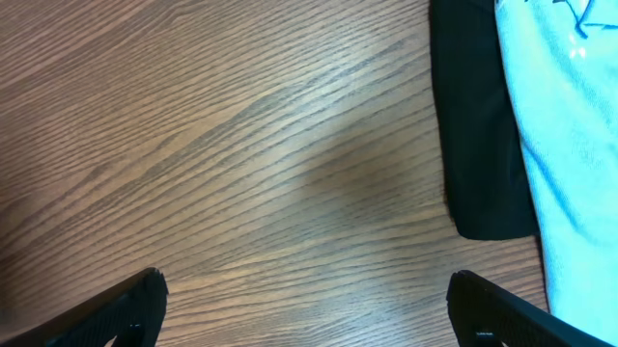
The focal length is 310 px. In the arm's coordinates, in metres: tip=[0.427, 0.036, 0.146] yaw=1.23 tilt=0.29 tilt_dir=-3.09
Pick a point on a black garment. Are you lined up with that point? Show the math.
Black garment: pixel (486, 179)
Where the gripper would land: (330, 186)
Offset right in the image ≈ 0.110 m
Offset up in the image ≈ 0.010 m
Image right, in the arm's axes = (cos(yaw), sin(yaw)) = (cos(1.23), sin(1.23)) = (0.334, 0.942)
Image up, in the arm's axes = (-sin(yaw), cos(yaw)) = (-0.942, 0.334)
Move = offset right * image right + offset up * image up = 0.110 * (0.334, 0.942) + 0.010 * (-0.942, 0.334) = (0.027, 0.107) m
Goal = tip + move = (0.427, 0.036) + (0.027, 0.107) = (0.454, 0.143) m
Length of the move = sqrt(0.027^2 + 0.107^2) = 0.110 m
Lined up (within 0.02 m)? 0.110 >= 0.02, so no
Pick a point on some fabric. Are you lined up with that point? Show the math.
Fabric: pixel (558, 37)
Where the gripper would land: (330, 186)
Offset right in the image ≈ 0.145 m
Offset up in the image ≈ 0.105 m
Image right, in the arm's axes = (cos(yaw), sin(yaw)) = (cos(1.23), sin(1.23)) = (0.334, 0.942)
Image up, in the arm's axes = (-sin(yaw), cos(yaw)) = (-0.942, 0.334)
Move = offset right * image right + offset up * image up = 0.145 * (0.334, 0.942) + 0.105 * (-0.942, 0.334) = (-0.050, 0.172) m
Goal = tip + move = (0.427, 0.036) + (-0.050, 0.172) = (0.377, 0.208) m
Length of the move = sqrt((-0.050)^2 + 0.172^2) = 0.179 m
Lined up (within 0.02 m)? 0.179 >= 0.02, so no
